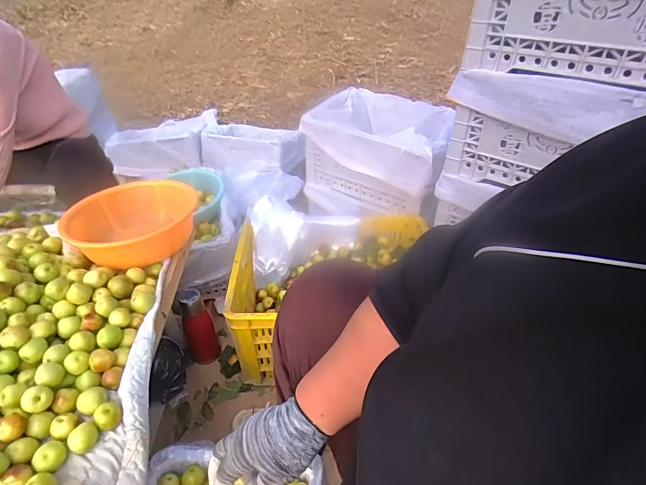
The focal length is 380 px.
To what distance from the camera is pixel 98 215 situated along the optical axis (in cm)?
88.3

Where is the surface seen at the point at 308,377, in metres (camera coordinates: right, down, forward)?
(-0.017, 0.156, 0.444)

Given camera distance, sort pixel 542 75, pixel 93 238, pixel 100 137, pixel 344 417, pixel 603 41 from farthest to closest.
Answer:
pixel 100 137 > pixel 93 238 > pixel 542 75 > pixel 603 41 > pixel 344 417

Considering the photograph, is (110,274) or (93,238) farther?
(93,238)

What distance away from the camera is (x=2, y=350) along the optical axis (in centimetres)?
57.5

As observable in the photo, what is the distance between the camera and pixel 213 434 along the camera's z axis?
92.0 centimetres

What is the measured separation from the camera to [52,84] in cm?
117.6

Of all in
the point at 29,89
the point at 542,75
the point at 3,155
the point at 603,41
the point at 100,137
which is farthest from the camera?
the point at 100,137

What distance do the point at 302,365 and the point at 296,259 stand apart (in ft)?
1.989

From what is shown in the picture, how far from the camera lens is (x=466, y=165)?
881 mm

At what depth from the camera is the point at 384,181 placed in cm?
113.1

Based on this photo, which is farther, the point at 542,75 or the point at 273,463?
the point at 542,75

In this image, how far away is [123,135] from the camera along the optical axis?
1.905 m

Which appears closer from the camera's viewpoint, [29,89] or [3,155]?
[3,155]

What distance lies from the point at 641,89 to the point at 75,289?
0.992 m

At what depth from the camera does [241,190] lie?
148.1cm

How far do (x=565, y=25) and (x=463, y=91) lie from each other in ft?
0.629

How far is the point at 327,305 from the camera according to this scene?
634mm

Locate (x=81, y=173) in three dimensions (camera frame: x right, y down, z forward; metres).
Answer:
(-0.701, -0.200, 1.111)

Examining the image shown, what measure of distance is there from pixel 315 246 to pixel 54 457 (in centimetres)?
74.4

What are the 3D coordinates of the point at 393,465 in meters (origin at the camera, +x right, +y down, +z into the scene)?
(0.044, 0.137, 0.237)

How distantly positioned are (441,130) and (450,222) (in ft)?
1.202

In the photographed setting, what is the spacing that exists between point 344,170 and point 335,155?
6.2 centimetres
